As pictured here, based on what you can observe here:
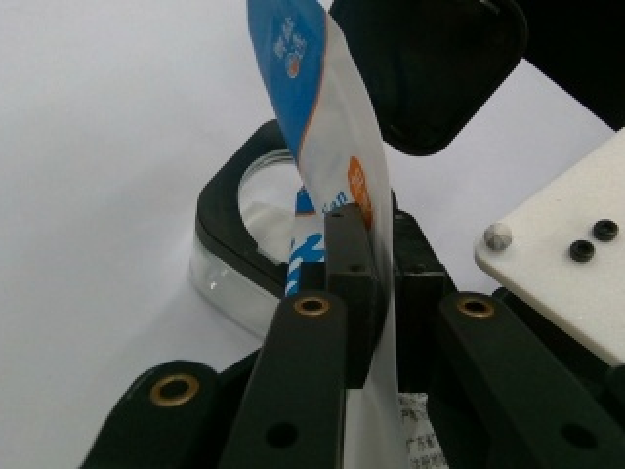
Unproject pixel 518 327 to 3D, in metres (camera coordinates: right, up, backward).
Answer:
(0.034, -0.015, -0.069)

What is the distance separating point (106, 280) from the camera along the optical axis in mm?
222

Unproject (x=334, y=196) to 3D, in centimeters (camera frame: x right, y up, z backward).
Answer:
(0.7, 1.1, -12.1)

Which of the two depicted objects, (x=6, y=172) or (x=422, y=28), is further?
(x=6, y=172)

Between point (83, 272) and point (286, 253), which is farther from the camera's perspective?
point (83, 272)

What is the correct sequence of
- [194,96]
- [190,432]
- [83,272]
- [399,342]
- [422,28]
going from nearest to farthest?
1. [190,432]
2. [399,342]
3. [422,28]
4. [83,272]
5. [194,96]

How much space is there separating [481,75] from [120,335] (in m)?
0.20

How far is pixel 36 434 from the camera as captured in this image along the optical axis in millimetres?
186

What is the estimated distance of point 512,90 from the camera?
1.310 ft

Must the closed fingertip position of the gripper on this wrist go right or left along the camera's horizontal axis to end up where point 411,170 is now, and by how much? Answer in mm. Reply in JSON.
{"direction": "right", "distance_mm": 61}

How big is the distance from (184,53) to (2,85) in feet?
0.36

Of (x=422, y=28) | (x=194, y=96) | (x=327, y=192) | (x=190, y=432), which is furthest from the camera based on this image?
(x=194, y=96)

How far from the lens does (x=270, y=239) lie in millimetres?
172

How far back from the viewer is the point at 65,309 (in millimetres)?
210

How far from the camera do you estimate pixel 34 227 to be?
0.22m

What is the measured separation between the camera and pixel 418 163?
32.3cm

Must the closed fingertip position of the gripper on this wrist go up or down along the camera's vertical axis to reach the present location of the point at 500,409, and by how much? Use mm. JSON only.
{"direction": "down", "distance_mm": 20}

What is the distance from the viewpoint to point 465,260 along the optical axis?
297 millimetres

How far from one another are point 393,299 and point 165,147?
0.724 feet

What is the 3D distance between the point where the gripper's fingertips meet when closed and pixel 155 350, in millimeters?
149

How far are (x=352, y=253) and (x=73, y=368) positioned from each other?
6.88 inches

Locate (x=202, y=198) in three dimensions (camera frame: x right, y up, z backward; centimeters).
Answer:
(-4.3, 1.4, -16.7)

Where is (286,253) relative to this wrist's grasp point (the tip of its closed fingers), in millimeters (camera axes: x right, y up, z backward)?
(-23, -5, -59)

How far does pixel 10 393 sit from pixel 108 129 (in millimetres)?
151

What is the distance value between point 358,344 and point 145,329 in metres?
0.17

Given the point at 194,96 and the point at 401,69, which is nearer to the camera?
the point at 401,69

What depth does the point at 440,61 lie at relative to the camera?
0.538ft
